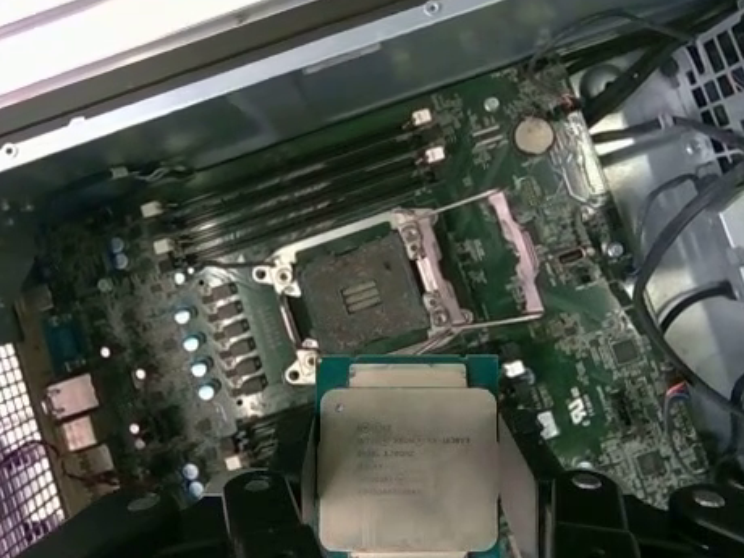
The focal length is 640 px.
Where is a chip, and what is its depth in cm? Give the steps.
Location: (363, 296)
Endpoints: (307, 312), (414, 279)
Size in the image = √((414 - 307)² + (312 - 279)²) = 112 px
Real size ≈ 5.8 cm
Depth = focal length × real size / size in the image = 640 × 5.8 / 112 = 33.1 cm
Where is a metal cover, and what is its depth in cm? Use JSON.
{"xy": [406, 453], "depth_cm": 15.2}
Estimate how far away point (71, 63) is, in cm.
37.7
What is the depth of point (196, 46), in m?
0.199
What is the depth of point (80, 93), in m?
0.198
